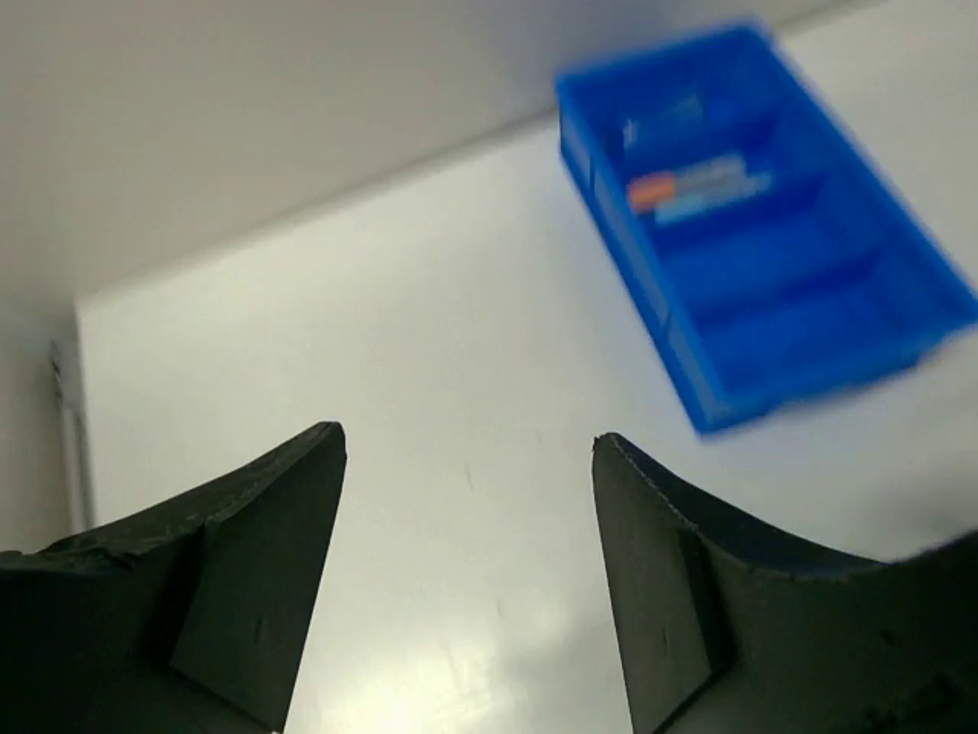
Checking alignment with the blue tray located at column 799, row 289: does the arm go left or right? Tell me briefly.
Easy: right.
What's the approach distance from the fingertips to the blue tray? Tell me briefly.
0.284 m or so.
